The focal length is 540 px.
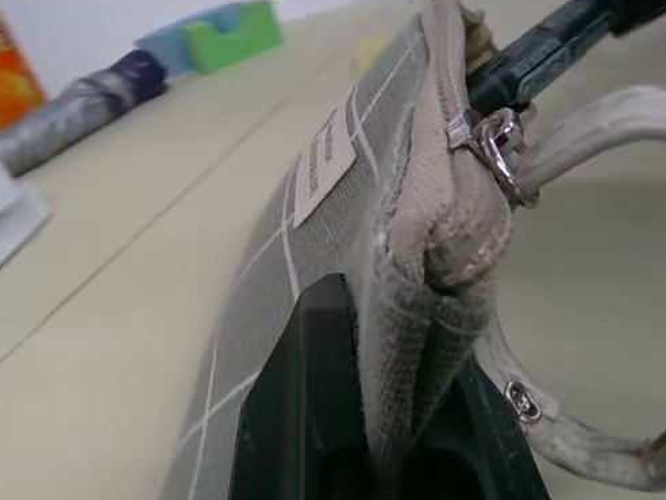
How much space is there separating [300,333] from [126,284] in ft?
0.677

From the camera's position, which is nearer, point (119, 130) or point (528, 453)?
point (528, 453)

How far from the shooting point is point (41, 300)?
0.871ft

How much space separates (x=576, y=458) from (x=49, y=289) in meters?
0.265

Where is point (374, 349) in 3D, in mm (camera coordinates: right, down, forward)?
(5, 11, 61)

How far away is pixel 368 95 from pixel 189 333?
0.115m

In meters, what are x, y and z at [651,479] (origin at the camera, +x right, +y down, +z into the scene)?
(0.051, 0.037, 0.087)

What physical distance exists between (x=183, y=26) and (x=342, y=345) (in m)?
0.611

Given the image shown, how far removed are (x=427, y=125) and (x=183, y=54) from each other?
1.963ft

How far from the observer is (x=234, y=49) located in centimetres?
58.7

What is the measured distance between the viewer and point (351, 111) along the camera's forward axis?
0.481 ft

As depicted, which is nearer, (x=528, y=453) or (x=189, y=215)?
(x=528, y=453)

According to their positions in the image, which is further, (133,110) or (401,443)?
(133,110)

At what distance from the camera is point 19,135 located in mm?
457

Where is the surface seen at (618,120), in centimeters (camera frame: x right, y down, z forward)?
(3.5, -1.6, 6.7)

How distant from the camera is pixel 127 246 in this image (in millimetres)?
287

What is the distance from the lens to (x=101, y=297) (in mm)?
250

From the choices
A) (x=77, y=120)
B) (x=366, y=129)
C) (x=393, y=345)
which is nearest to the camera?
(x=393, y=345)

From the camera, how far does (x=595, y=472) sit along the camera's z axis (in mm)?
88

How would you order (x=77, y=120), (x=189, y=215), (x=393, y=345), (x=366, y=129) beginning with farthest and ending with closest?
(x=77, y=120) → (x=189, y=215) → (x=366, y=129) → (x=393, y=345)

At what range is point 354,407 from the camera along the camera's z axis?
0.060 metres

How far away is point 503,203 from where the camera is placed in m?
0.063

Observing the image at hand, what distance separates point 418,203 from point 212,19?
0.623m
